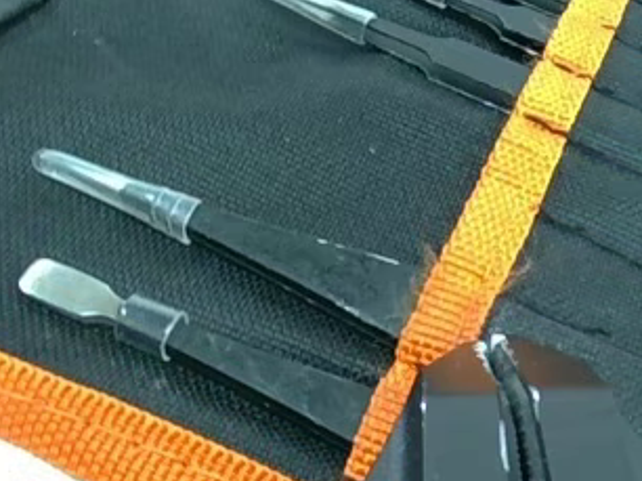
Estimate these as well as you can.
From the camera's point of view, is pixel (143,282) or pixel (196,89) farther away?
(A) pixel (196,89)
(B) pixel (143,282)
(A)
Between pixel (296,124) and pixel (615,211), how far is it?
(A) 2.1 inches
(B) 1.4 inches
(A)
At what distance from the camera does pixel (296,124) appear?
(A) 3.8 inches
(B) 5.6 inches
(B)
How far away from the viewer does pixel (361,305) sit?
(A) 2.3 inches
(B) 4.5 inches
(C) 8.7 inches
(B)
